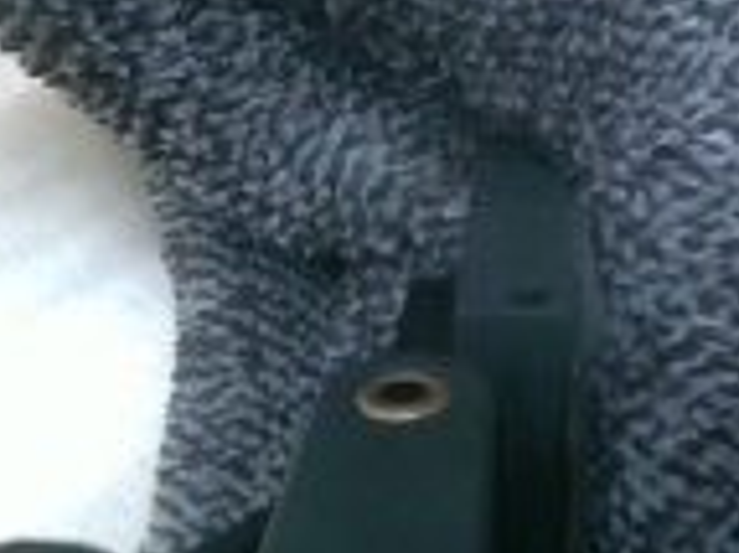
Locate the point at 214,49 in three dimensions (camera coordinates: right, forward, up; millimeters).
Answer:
(-12, 91, 18)

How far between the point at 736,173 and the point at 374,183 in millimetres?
30

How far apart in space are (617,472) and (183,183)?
4.5cm

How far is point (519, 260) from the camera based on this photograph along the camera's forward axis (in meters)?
0.073

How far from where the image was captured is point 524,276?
0.235ft

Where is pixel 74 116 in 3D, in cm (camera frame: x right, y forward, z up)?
(-3.1, 12.5, 1.7)

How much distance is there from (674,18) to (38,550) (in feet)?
0.172

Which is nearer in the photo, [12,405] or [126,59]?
[126,59]

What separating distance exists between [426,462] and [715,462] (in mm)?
26

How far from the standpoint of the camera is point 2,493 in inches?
4.58

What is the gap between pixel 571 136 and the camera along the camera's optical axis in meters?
0.083

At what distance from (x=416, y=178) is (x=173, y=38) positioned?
0.022 m

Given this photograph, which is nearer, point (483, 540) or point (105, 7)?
point (483, 540)

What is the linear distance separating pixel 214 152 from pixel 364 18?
0.017m

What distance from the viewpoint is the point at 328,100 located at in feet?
0.301

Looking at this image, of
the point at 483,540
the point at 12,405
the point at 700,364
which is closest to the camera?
the point at 483,540

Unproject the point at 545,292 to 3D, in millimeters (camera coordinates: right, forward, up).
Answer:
(11, 70, -1)

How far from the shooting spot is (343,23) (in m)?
0.088

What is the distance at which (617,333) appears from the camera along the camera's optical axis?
0.079 metres

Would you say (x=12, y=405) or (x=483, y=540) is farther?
(x=12, y=405)

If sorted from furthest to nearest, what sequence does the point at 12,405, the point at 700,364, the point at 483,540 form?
the point at 12,405 > the point at 700,364 > the point at 483,540

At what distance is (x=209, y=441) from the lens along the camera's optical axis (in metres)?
0.098

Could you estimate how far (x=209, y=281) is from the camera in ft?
0.329
